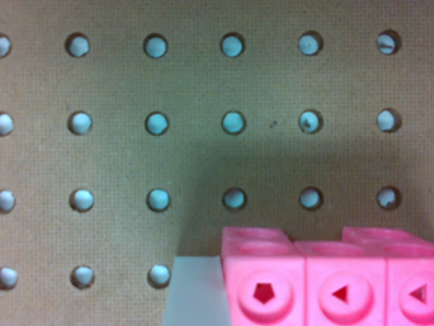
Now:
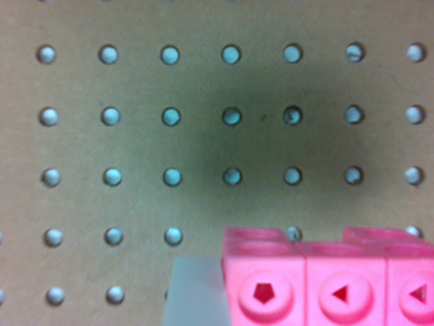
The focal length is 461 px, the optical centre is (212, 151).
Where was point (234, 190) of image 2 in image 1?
[236, 217]
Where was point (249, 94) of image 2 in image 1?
[255, 95]
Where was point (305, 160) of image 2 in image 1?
[326, 178]
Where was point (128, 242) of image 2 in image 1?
[102, 283]
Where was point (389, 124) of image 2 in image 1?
[432, 132]
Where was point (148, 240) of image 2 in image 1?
[127, 281]
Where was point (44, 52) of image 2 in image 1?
out of view
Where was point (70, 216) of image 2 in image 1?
[27, 250]
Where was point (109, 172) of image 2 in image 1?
[77, 194]
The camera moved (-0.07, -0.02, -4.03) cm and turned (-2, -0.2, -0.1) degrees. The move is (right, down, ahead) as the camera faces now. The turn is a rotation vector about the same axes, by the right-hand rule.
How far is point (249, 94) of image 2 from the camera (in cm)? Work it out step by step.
Same point in image 1: (255, 95)
Lens distortion: small
Without the rotation = (255, 95) rotated by (2, 0.2, 0.1) degrees = (257, 79)
Shift in y = 79 - 94 = -15 px
Pixels from centre = 79 - 151 = -72 px
Depth = (focal length · move down - pixels from centre · move ahead) / shift = (461 · (-0.02) - (-72) · (-4.03)) / (-15) = (-9.22 - 290.16) / (-15) = -299.38 / (-15) = 20.0 cm
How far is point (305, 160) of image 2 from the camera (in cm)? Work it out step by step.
Same point in image 1: (326, 178)
Lens distortion: small
Without the rotation = (326, 178) rotated by (2, 0.2, 0.1) degrees = (328, 162)
Shift in x = 328 - 305 = 23 px
Pixels from centre = 328 - 212 = 116 px
Depth = (focal length · move right - pixels from centre · move ahead) / shift = (461 · (-0.07) - 116 · (-4.03)) / 23 = (-32.27 - (-467.48)) / 23 = 435.21 / 23 = 18.9 cm
